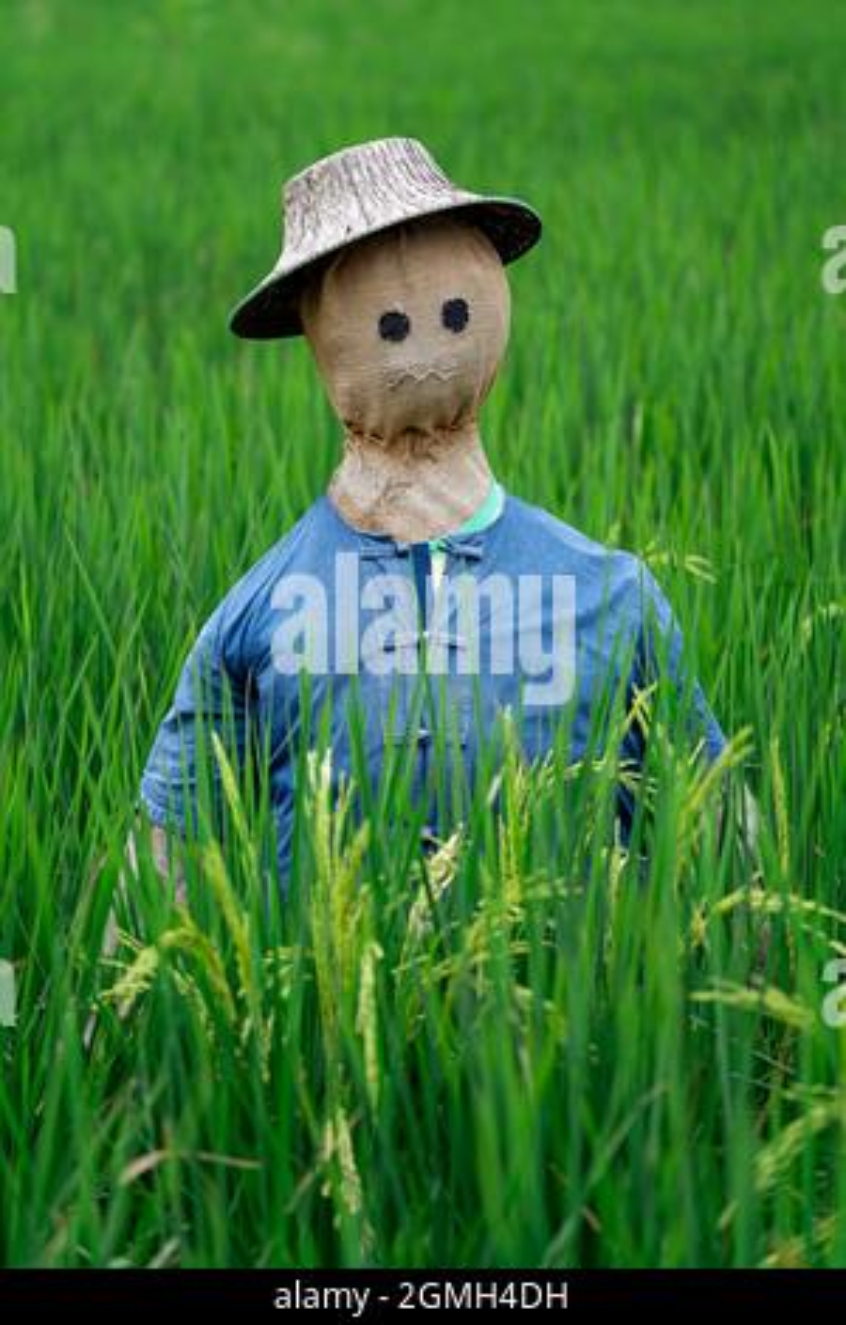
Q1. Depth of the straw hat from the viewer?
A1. around 3.41 m

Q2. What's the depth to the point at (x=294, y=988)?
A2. around 2.95 m

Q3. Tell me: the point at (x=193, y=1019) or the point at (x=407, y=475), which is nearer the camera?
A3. the point at (x=193, y=1019)

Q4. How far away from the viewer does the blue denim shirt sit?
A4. around 3.41 m

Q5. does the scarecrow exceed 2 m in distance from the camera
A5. yep

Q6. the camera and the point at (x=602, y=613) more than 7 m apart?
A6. nope

